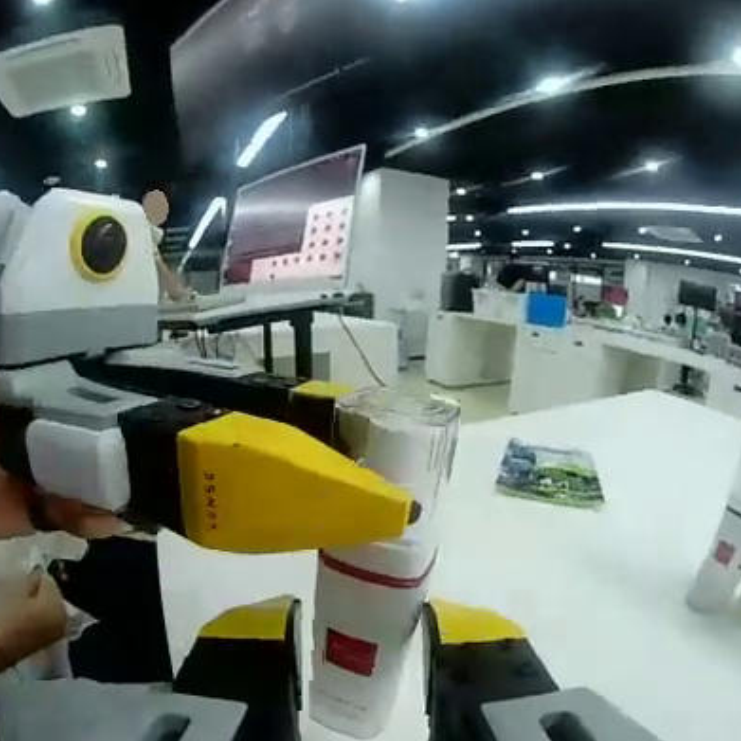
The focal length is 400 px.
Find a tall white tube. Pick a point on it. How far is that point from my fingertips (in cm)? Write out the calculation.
Where the fingertips would meet: at (395, 591), depth ~ 12.8 cm
Tall white tube: at (398, 433), depth ~ 9.0 cm
Ahead = object depth - fingertip depth = 9.0 - 12.8 = -3.8 cm
Right of the fingertips ~ -0.3 cm
Down from the fingertips ~ -5.4 cm
Straight-line distance = sqrt(ahead**2 + right**2 + down**2) = sqrt((-3.8)**2 + (-0.3)**2 + (-5.4)**2) = 6.6 cm
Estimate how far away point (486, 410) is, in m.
3.067
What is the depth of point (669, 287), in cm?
405.0
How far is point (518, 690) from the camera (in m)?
0.063
